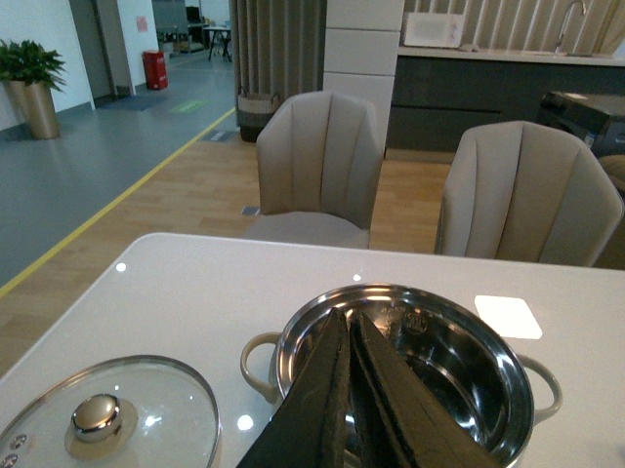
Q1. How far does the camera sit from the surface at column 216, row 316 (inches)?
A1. 25.1 in.

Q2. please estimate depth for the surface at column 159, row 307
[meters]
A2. 0.653 m.

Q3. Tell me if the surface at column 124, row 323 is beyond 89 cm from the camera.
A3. No.

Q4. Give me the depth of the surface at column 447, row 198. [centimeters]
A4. 109.3 cm.

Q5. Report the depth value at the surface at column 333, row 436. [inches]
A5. 2.4 in.

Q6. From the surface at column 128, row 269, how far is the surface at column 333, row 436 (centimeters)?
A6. 76.9 cm.

